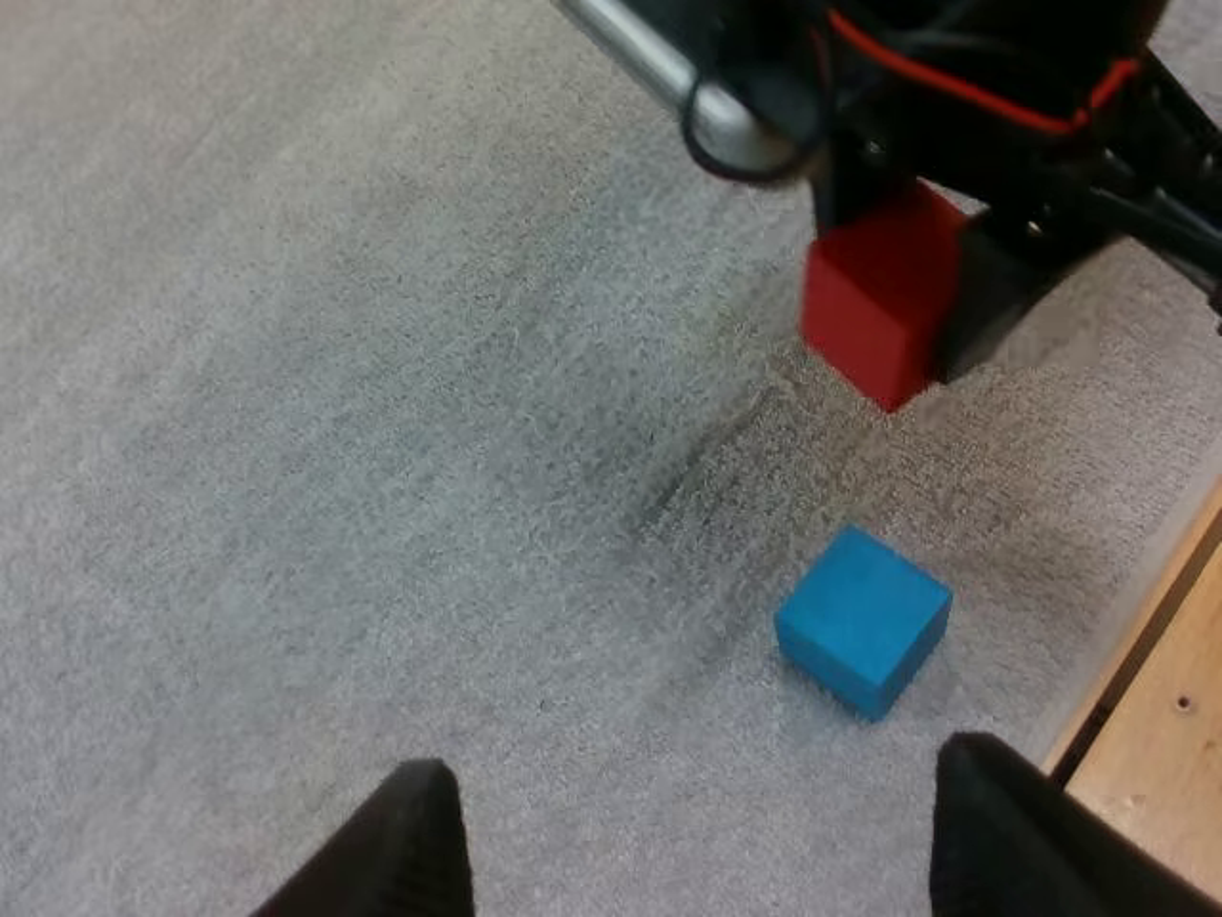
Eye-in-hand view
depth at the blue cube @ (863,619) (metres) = 0.36
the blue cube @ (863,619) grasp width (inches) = 2
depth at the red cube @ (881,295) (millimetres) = 304
